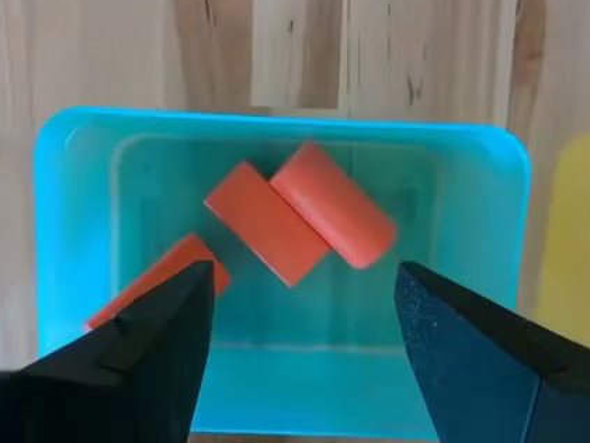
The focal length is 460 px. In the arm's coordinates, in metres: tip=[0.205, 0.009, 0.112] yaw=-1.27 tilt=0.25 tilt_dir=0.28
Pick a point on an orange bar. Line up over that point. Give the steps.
Orange bar: pixel (311, 182)
Spot straight below the gripper: (292, 222)
Offset right in the picture ≈ 0.008 m
Offset up in the picture ≈ 0.019 m
Picture right, in the arm's axes = (cos(yaw), sin(yaw)) = (cos(-1.27), sin(-1.27)) = (0.296, -0.955)
Picture up, in the arm's axes = (-sin(yaw), cos(yaw)) = (0.955, 0.296)
Move = offset right × picture right + offset up × picture up = 0.008 × (0.296, -0.955) + 0.019 × (0.955, 0.296) = (0.021, -0.002) m
Target = tip + move = (0.205, 0.009) + (0.021, -0.002) = (0.226, 0.007) m
Distance to move = √(0.021² + (-0.002)²) = 0.021 m
Lined up to begin with (within 0.02 m)? 0.021 ≥ 0.02, so no
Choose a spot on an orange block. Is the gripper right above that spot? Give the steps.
Orange block: pixel (245, 201)
Spot straight below the gripper: (292, 222)
Offset right in the picture ≈ -0.022 m
Offset up in the picture ≈ 0.010 m
Picture right, in the arm's axes = (cos(yaw), sin(yaw)) = (cos(-1.27), sin(-1.27)) = (0.296, -0.955)
Picture up, in the arm's axes = (-sin(yaw), cos(yaw)) = (0.955, 0.296)
Move = offset right × picture right + offset up × picture up = -0.022 × (0.296, -0.955) + 0.010 × (0.955, 0.296) = (0.003, 0.024) m
Target = tip + move = (0.205, 0.009) + (0.003, 0.024) = (0.208, 0.033) m
Distance to move = √(0.003² + 0.024²) = 0.024 m
Lined up (within 0.02 m)? 0.024 ≥ 0.02, so no
